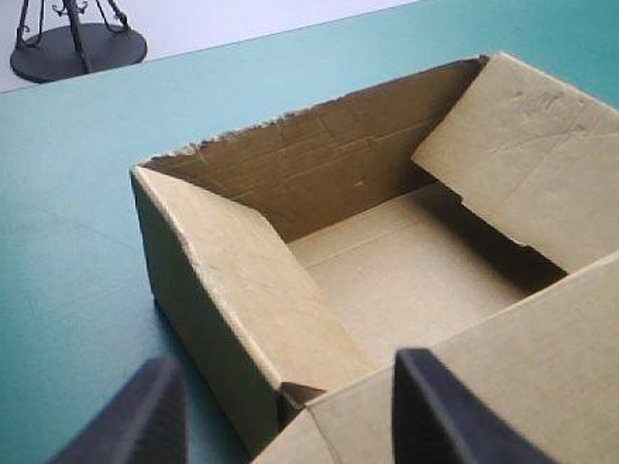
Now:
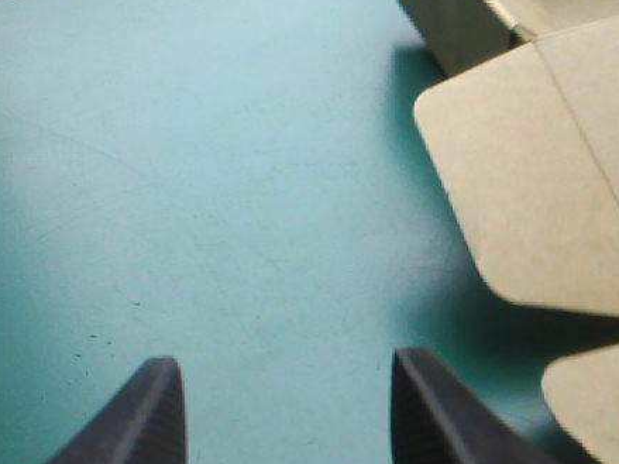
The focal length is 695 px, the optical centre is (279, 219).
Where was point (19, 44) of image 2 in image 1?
[37, 133]
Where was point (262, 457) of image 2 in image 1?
out of view
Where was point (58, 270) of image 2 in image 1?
[69, 358]
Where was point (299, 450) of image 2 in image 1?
out of view
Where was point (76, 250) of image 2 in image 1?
[88, 338]
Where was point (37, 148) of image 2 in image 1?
[52, 235]
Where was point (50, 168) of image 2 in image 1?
[64, 255]
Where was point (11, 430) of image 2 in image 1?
out of view
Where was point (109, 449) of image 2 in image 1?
on the gripper
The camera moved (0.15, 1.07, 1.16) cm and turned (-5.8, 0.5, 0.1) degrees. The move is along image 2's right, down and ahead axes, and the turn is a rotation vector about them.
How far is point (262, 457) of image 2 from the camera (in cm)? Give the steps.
Same point in image 1: out of view, so can't triangulate
Depth by eye ≈ 32.5 cm
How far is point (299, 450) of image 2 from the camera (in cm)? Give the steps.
Same point in image 1: out of view, so can't triangulate
Depth by eye ≈ 32.7 cm
